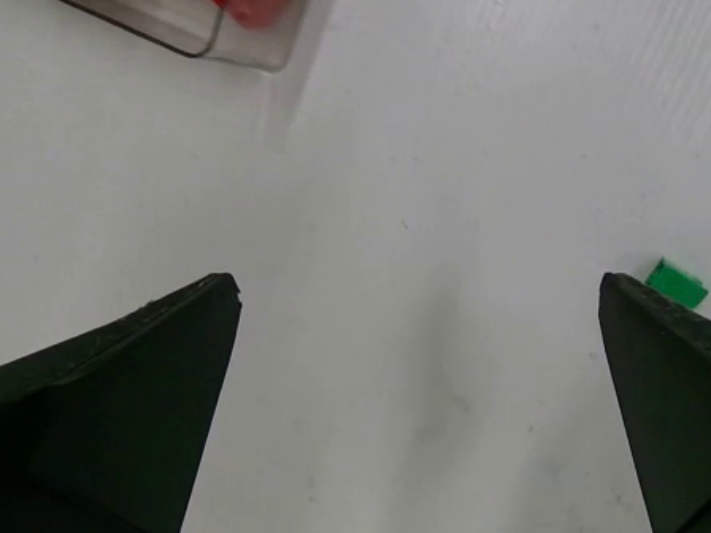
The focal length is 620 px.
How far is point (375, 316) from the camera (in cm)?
28.7
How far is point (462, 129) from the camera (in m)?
0.266
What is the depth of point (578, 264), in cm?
26.2
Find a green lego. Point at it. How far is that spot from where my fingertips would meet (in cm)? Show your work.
Where the fingertips would meet: pixel (413, 287), depth ~ 14.9 cm
Green lego: pixel (667, 278), depth ~ 24.7 cm
Forward = object depth - fingertip depth = 24.7 - 14.9 = 9.8 cm
Right of the fingertips ~ 9.7 cm
Down from the fingertips ~ 0.7 cm
Straight-line distance = sqrt(forward**2 + right**2 + down**2) = sqrt(9.8**2 + 9.7**2 + 0.7**2) = 13.8 cm
